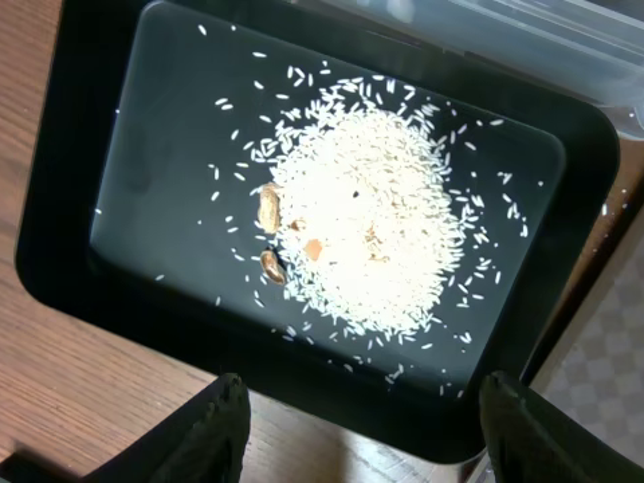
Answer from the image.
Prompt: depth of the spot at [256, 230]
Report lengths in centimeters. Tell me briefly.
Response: The distance between the lens and the spot at [256, 230] is 26.0 centimeters.

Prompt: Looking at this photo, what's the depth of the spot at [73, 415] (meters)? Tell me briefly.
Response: Measured from the camera, the spot at [73, 415] is 0.315 meters away.

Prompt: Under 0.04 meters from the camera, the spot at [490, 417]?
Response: no

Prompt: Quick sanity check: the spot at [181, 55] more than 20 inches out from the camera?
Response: no

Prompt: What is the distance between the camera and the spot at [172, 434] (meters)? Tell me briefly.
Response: The distance from the camera to the spot at [172, 434] is 0.069 meters.

